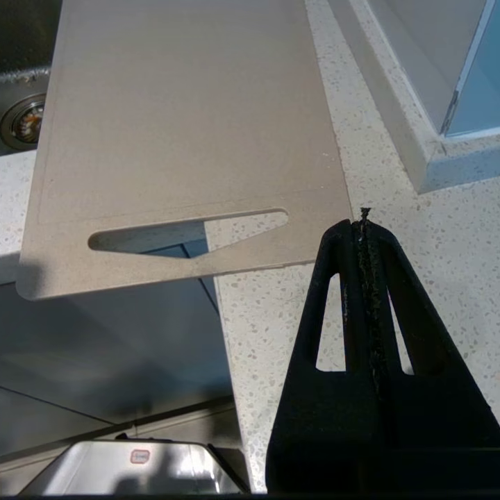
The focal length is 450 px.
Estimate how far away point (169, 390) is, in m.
0.823
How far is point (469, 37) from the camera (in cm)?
25.4
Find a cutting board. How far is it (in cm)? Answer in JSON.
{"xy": [188, 134], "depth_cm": 37.2}
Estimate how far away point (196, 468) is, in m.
0.798
